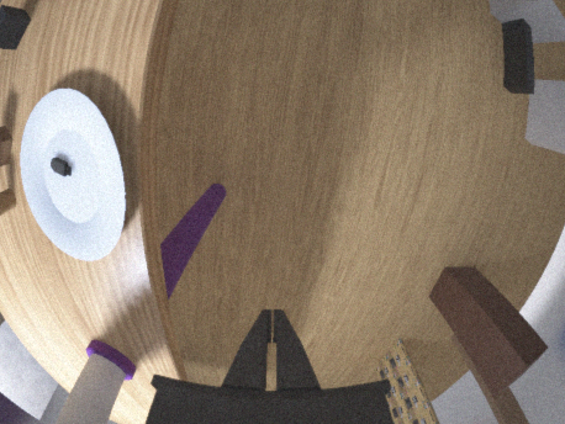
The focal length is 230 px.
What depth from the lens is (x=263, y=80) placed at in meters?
0.867

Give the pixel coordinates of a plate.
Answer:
(91,184)

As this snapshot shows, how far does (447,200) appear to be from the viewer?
3.686 feet

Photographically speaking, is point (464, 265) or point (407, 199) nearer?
point (407, 199)

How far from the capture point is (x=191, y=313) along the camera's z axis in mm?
1366

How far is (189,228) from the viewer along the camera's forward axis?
24.07 inches

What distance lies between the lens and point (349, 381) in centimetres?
188.7

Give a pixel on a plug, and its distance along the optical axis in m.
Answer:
(61, 167), 0.121 m

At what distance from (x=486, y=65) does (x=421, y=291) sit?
1.630 metres

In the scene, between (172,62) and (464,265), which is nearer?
(172,62)

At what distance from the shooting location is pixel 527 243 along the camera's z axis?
1.364 metres

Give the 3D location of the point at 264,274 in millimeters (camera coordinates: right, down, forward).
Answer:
(-100, 352, 1245)

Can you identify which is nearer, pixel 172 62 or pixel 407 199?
pixel 172 62

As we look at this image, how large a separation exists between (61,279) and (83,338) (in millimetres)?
142

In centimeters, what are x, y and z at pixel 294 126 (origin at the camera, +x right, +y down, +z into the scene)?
(5.4, -37.8, 95.2)

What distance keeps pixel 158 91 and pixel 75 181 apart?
0.340 ft

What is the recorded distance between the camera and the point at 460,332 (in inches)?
39.38

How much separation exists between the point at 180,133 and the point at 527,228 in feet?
9.676

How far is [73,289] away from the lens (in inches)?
7.24
